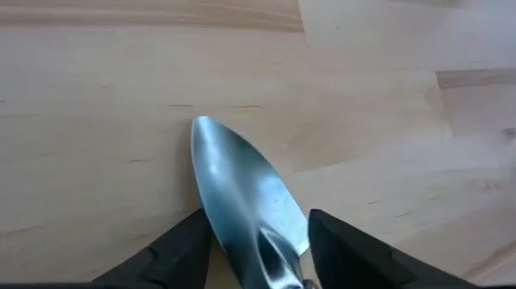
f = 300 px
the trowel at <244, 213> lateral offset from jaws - Left by 0.6 cm.
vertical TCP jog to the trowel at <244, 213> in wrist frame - Up by 1.0 cm.
